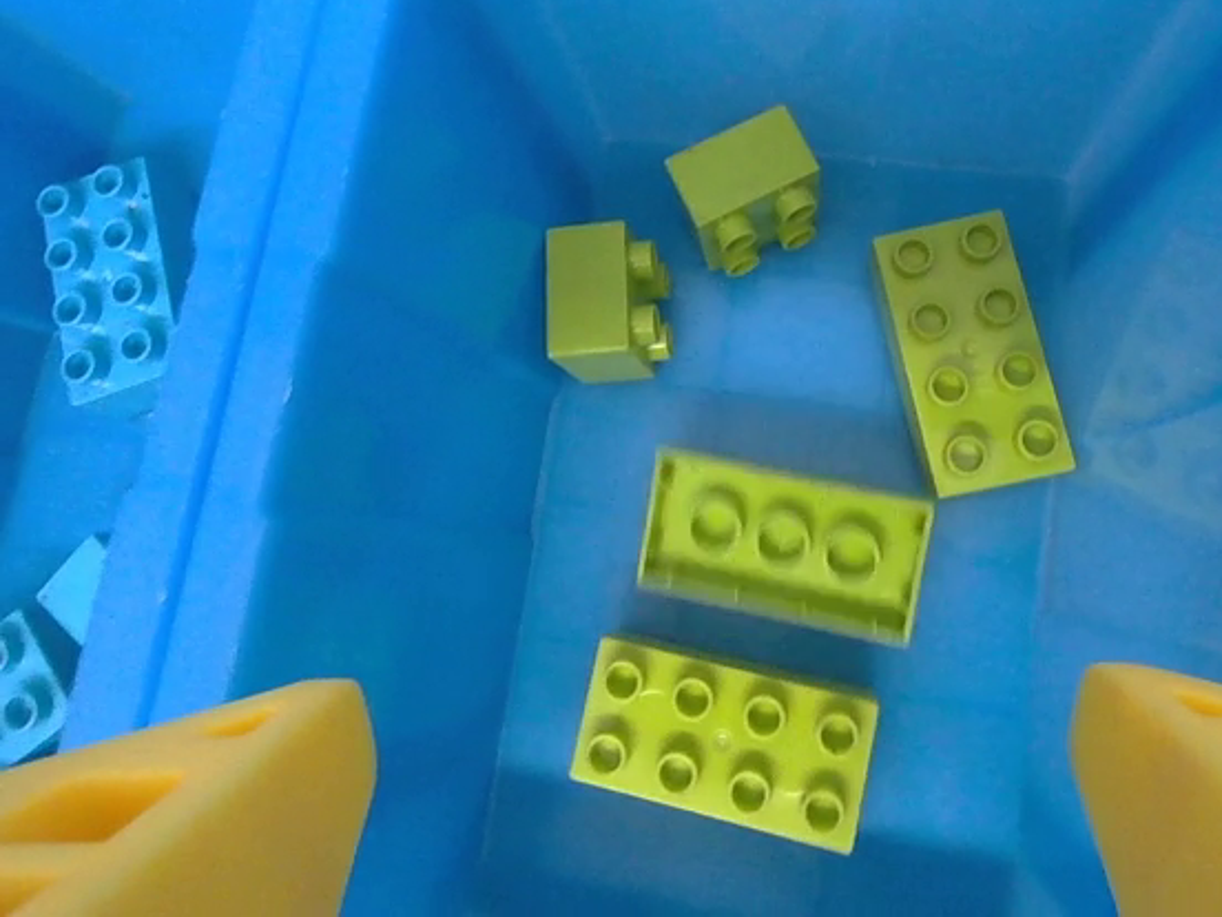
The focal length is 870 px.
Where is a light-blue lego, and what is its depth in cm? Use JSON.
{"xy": [100, 224], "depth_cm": 23.4}
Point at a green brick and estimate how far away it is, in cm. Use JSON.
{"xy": [764, 751], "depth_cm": 18.8}
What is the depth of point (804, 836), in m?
0.184
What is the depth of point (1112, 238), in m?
0.185
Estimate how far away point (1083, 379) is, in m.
0.193
